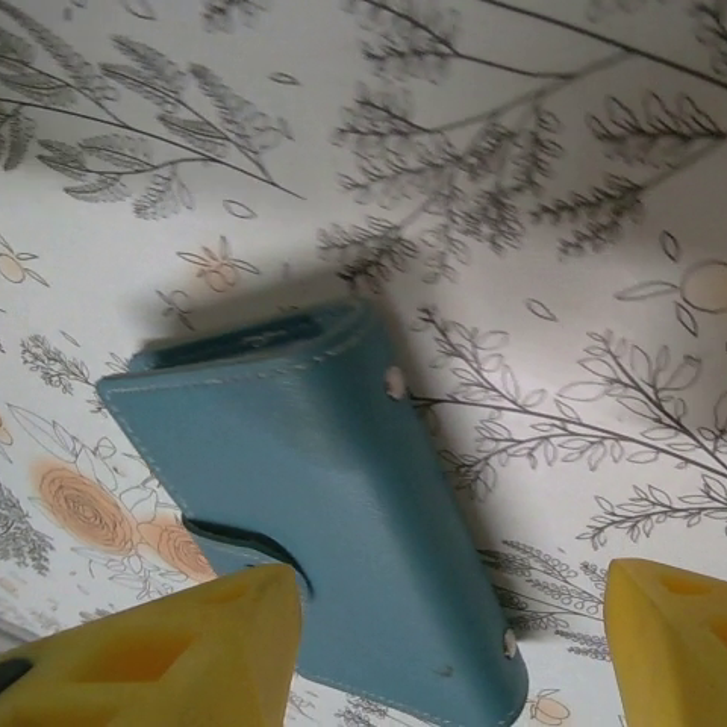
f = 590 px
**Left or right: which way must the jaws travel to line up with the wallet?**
left

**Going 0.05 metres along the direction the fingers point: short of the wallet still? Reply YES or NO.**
NO

